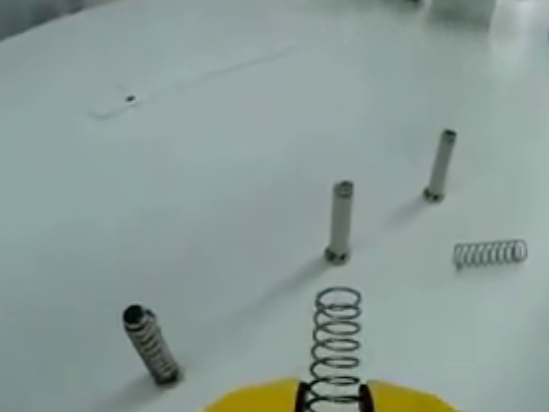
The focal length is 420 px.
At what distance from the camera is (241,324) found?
9.23 inches

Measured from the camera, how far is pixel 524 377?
0.189 metres

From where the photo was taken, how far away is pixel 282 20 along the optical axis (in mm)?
678

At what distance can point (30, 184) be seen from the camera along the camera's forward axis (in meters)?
0.345

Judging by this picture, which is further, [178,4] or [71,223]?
[178,4]

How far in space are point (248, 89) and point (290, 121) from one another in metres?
0.090

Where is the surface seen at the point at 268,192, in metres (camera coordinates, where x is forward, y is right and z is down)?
(0.324, -0.005, -0.011)

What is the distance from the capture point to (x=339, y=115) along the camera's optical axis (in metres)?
0.413

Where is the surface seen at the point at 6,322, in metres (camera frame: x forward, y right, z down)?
(0.233, -0.185, 0.078)

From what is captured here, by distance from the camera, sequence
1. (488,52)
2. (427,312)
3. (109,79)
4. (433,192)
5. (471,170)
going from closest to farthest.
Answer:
(427,312), (433,192), (471,170), (109,79), (488,52)

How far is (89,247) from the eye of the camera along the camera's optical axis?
0.934ft

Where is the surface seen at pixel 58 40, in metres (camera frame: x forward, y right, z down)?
(0.700, -0.441, -0.316)

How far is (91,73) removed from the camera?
0.538 meters

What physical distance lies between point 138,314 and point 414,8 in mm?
828

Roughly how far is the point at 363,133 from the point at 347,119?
29mm

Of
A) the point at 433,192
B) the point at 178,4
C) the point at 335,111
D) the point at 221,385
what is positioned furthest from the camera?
the point at 178,4

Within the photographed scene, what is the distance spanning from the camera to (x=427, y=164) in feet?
1.130

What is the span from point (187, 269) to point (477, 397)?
192 millimetres

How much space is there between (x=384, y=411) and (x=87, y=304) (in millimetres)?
217

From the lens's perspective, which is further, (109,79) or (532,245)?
(109,79)

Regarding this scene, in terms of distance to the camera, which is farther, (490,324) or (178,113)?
(178,113)

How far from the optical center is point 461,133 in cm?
38.2

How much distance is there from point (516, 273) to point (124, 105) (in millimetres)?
428
